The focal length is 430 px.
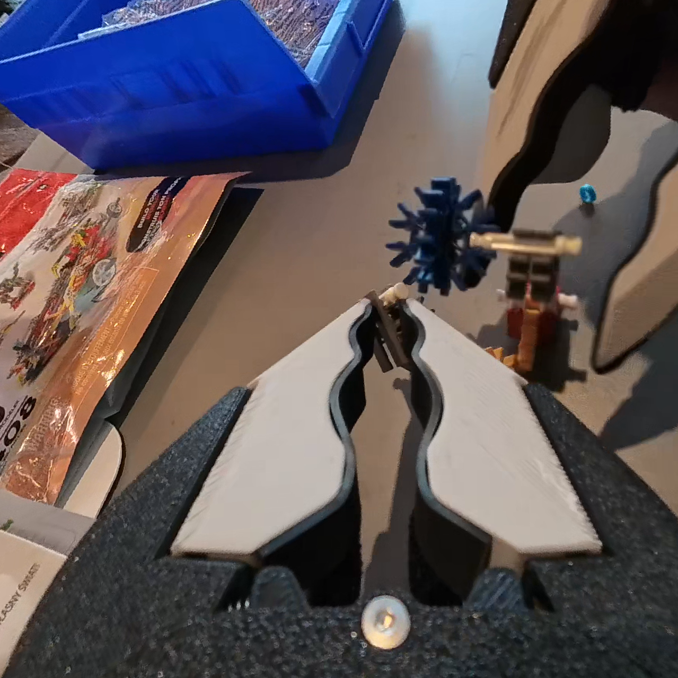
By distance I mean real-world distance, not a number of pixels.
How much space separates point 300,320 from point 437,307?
7.9 centimetres

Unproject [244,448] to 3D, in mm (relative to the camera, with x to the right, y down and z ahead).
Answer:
(-17, 21, 82)

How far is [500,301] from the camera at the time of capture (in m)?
0.196

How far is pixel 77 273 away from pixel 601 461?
38.0 cm

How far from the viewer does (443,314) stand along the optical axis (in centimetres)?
21.0

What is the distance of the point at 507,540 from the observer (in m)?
0.060

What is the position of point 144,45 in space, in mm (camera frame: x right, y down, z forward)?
(-111, -172, 275)

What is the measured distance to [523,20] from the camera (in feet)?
0.409

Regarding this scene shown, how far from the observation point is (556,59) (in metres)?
0.116

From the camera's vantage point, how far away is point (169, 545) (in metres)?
0.067

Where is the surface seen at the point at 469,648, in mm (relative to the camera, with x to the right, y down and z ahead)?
(15, 36, 46)

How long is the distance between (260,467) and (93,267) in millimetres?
325

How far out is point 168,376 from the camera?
0.896ft

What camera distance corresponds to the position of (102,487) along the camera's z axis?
0.249 m

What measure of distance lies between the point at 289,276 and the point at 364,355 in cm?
15.7

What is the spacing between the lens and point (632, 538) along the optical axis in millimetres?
58
